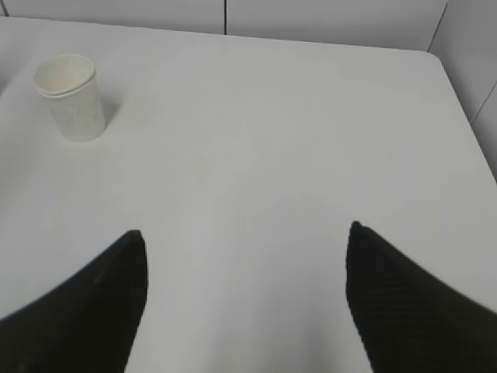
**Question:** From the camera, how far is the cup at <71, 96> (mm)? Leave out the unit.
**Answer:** 433

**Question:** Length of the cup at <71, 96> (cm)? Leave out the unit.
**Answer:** 10

